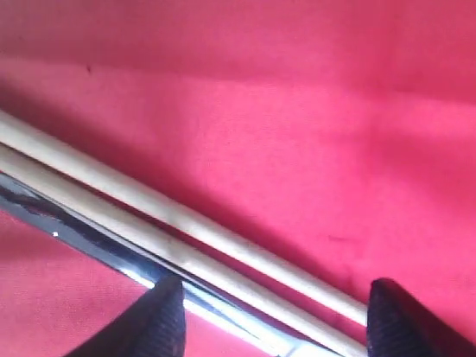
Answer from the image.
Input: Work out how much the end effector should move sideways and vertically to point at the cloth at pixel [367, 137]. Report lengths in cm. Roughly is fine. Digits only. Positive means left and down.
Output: (-3, -4)
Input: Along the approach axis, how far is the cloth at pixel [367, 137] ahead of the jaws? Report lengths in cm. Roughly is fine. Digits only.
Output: 3
